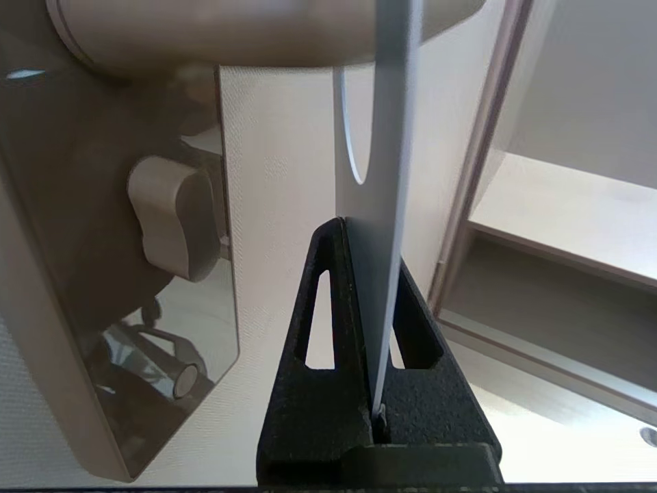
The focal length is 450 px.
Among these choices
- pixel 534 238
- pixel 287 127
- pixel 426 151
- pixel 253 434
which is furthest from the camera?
pixel 534 238

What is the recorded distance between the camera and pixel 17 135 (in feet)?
0.321

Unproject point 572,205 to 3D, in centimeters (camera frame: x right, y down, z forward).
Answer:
(63.8, -10.7, 119.5)

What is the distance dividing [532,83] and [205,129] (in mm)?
1377

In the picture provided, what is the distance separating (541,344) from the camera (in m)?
1.227

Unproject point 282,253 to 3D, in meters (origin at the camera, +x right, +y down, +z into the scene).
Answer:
(-0.030, 0.004, 0.282)

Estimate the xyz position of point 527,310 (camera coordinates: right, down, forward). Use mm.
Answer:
(579, 187, 1325)

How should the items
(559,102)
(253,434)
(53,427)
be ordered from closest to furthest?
1. (53,427)
2. (253,434)
3. (559,102)

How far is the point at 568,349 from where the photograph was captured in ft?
4.012

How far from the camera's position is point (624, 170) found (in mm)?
1309

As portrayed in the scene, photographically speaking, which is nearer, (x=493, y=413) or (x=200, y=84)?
(x=200, y=84)

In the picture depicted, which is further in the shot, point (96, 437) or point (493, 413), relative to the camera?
point (493, 413)

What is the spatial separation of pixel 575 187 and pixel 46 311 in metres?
1.396

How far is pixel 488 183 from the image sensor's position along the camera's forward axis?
1.197m

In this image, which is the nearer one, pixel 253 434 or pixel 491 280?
pixel 253 434

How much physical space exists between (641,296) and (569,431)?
22.55 inches

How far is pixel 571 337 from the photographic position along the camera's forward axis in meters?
1.255

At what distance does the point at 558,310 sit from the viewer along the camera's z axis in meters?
1.337

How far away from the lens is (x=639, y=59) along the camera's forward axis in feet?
3.851

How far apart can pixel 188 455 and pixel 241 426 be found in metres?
0.060

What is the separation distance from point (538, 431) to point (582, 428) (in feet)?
0.365

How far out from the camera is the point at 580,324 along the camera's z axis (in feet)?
4.266

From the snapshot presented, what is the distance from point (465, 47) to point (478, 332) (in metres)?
0.836
